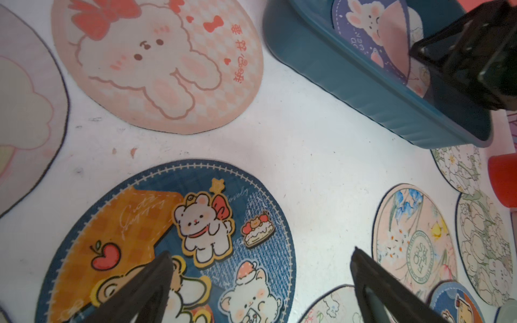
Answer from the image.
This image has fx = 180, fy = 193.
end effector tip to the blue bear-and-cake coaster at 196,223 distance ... 7.6 cm
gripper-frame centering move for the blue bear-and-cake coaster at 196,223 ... left by 5.2 cm / down by 2.5 cm
